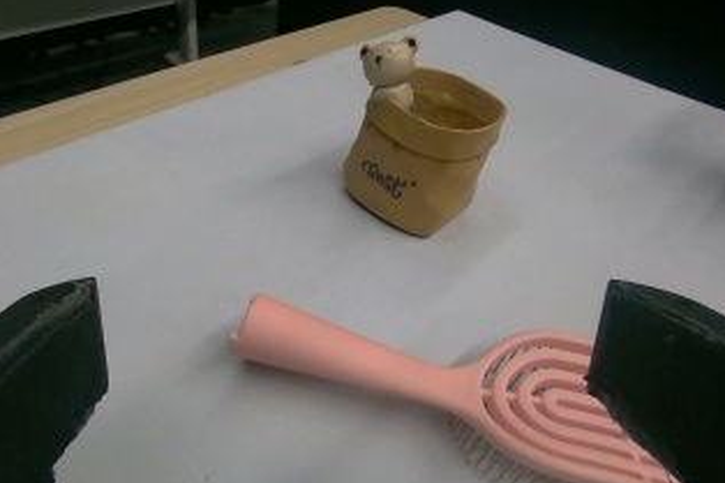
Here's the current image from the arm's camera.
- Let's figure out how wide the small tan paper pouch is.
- 0.071 m
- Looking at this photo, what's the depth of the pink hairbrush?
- 0.208 m
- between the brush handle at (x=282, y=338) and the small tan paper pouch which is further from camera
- the small tan paper pouch
